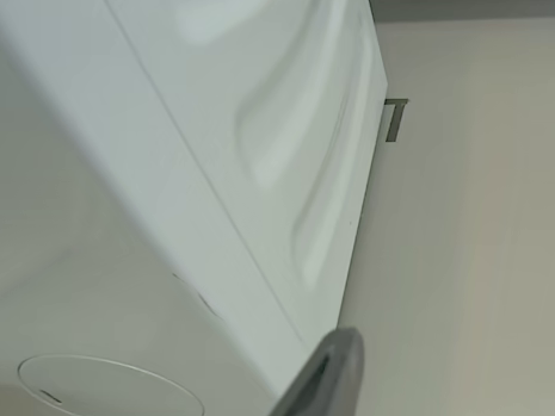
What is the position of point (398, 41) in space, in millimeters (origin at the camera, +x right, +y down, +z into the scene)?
(153, -215, 770)

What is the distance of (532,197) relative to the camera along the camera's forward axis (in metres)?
0.510

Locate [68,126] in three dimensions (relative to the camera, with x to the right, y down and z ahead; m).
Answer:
(-0.068, -0.026, 0.231)

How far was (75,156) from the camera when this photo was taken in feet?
0.780

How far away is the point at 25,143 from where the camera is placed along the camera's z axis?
0.238m

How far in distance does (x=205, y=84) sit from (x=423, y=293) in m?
0.251

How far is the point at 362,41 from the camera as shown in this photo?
580mm

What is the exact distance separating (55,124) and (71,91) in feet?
0.042

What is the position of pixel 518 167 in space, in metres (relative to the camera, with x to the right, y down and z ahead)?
(0.230, -0.043, 0.544)

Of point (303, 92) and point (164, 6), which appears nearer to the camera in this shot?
point (164, 6)

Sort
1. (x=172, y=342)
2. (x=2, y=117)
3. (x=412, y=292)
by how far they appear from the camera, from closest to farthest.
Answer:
(x=2, y=117), (x=172, y=342), (x=412, y=292)

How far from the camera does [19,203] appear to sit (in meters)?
0.264

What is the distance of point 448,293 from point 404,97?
0.296 metres

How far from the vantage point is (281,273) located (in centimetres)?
37.4

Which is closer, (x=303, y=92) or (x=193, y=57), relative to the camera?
(x=193, y=57)

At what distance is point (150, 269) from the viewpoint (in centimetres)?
28.1

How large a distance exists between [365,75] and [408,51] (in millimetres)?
191

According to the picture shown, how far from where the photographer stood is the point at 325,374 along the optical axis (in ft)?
0.294

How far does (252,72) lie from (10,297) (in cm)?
16.9

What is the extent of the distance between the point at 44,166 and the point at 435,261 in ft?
1.083

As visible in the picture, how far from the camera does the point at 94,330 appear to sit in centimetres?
32.9

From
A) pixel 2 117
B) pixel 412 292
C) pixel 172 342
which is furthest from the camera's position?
pixel 412 292
